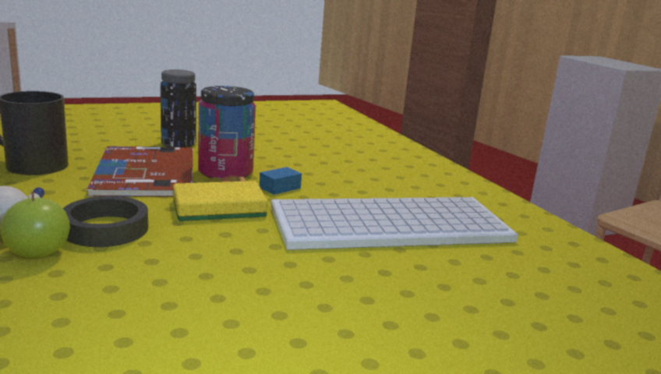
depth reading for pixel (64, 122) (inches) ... 35.7
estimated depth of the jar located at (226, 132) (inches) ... 35.3
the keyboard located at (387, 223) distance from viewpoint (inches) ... 30.7
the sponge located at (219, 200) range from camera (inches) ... 31.0
